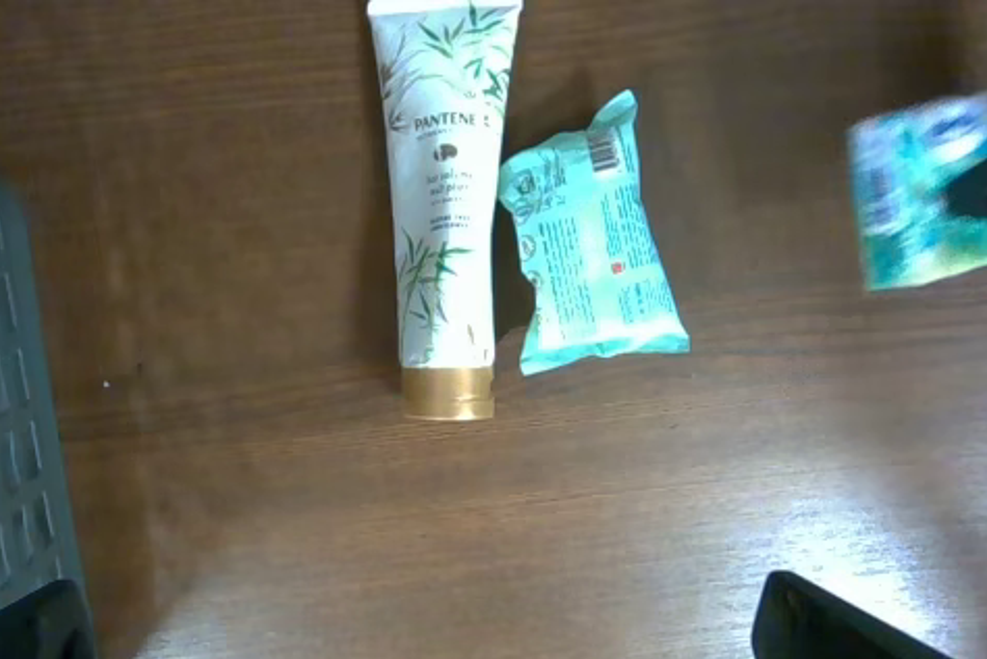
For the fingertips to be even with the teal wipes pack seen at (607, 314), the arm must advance 24.4cm.
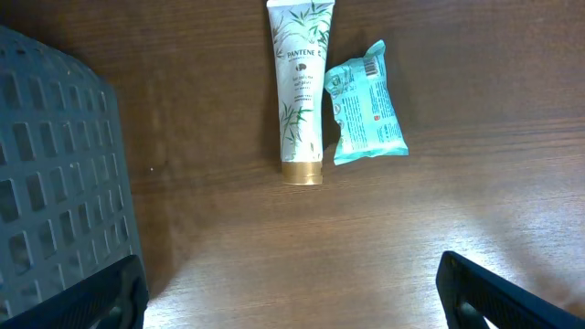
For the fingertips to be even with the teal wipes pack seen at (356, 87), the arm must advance 26.5cm.
